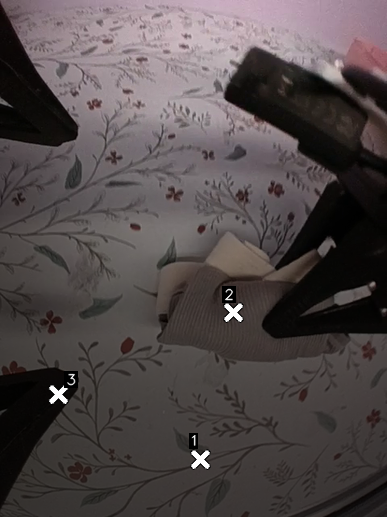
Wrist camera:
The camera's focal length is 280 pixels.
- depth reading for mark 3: 7 cm
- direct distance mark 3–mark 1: 13 cm
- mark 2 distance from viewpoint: 14 cm
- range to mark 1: 15 cm
